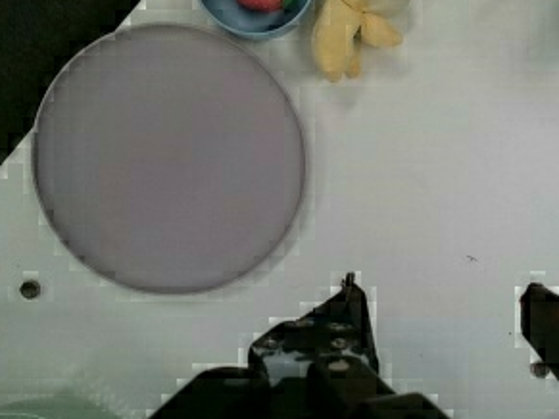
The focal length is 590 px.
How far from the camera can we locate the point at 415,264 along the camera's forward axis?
1.803ft

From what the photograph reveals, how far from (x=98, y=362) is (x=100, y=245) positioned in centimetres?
11.3

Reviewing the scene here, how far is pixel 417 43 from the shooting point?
0.537 meters

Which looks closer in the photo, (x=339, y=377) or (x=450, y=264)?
(x=339, y=377)

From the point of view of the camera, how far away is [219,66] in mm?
537

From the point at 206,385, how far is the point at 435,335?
482 mm

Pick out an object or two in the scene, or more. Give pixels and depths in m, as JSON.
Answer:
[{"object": "white bench", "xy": [454, 160], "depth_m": 0.543}, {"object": "round grey plate", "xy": [171, 156], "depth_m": 0.543}, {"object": "small blue bowl", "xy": [252, 24], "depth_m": 0.532}]

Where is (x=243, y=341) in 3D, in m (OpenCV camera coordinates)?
(-0.034, 0.123, 0.561)

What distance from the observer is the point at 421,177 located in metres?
0.545

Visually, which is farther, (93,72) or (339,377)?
(93,72)

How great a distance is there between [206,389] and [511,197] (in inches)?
19.61

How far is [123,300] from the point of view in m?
0.564

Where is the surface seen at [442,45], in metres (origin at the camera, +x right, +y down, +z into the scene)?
(0.150, -0.152, 0.537)

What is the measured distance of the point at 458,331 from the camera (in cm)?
55.0

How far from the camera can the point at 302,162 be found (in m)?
0.544

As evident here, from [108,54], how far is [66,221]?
0.152 m

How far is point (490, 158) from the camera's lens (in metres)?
0.542
